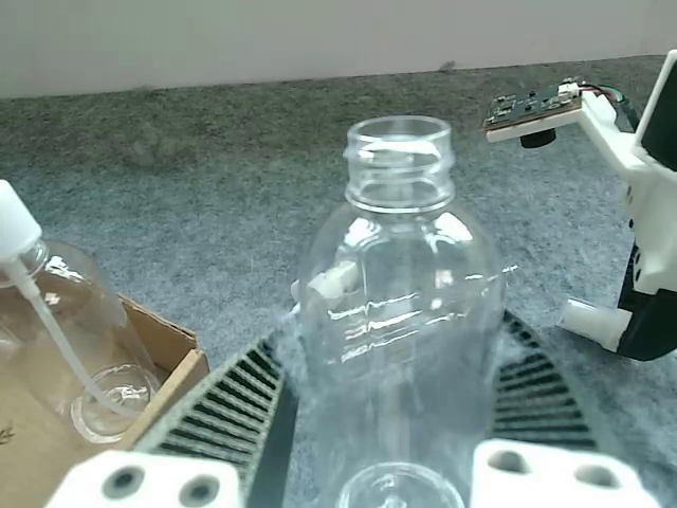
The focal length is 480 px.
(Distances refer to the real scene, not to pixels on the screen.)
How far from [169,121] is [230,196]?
3.90 inches

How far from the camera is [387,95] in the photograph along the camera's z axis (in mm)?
400

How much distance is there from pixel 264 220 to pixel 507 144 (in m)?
0.195

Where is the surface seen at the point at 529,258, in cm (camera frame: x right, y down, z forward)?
(11.4, 0.3, 28.6)

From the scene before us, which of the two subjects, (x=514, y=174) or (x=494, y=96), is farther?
(x=494, y=96)

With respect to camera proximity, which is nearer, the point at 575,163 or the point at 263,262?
the point at 263,262

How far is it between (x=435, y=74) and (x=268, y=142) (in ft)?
0.575

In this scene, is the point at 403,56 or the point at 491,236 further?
the point at 403,56

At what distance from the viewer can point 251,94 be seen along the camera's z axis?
1.286 ft

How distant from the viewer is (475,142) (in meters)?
0.363

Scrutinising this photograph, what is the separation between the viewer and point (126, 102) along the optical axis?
375 mm

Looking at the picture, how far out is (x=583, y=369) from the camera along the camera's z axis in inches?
9.35

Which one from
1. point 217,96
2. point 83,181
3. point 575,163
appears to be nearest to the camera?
point 83,181

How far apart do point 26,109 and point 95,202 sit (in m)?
0.130

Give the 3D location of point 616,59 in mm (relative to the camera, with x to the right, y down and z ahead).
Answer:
(267, -185, 459)

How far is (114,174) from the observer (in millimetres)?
320

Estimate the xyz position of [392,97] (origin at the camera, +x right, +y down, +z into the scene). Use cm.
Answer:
(4.6, -12.9, 39.8)

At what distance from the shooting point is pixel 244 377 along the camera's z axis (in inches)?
4.14

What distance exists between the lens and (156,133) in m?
0.350

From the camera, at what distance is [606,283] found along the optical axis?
27.6 cm

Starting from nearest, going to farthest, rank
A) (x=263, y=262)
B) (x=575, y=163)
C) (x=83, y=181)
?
(x=263, y=262), (x=83, y=181), (x=575, y=163)

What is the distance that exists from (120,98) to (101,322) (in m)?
0.269

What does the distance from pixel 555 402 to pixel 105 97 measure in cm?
39.4
